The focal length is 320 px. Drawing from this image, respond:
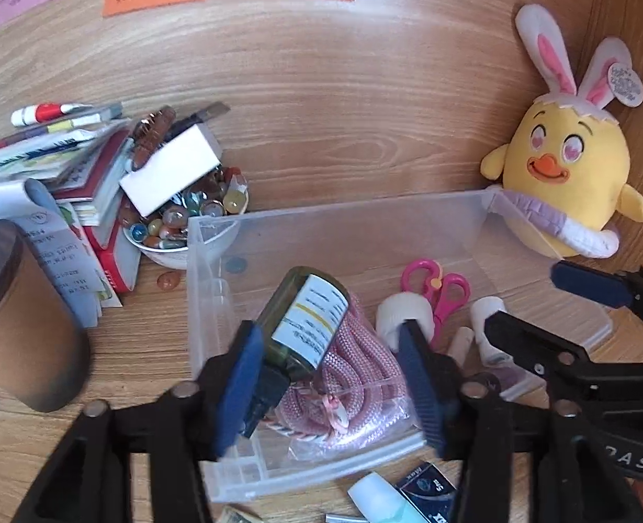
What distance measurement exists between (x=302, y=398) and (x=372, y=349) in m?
0.060

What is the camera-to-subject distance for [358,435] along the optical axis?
15.4cm

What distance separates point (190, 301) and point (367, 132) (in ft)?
0.776

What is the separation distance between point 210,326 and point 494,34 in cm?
36.6

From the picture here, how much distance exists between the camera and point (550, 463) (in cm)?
5.0

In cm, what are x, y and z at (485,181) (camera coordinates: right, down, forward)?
(21.6, -10.4, 37.6)

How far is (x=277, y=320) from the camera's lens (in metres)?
0.152

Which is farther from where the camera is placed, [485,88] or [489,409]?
[485,88]

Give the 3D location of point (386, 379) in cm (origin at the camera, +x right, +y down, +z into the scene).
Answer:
(3.8, 7.1, 18.0)

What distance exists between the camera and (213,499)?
0.089 m

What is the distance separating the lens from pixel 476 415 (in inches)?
2.62

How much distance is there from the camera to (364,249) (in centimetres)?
25.4

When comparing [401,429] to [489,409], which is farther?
[401,429]

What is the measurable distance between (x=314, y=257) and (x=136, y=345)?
155 mm

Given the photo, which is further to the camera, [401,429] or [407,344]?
[401,429]

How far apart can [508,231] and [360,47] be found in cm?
20.8

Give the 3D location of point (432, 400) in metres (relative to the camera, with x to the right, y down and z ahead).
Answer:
(0.030, 0.038, 0.078)

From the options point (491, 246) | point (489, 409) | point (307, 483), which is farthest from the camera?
point (491, 246)

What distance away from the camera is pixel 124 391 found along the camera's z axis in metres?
0.183

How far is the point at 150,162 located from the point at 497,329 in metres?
0.232

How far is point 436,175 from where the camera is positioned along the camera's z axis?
0.355 m

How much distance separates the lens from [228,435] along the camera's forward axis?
0.073 metres

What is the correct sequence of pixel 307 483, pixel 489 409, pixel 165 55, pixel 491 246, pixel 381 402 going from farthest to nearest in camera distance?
pixel 491 246, pixel 165 55, pixel 381 402, pixel 307 483, pixel 489 409
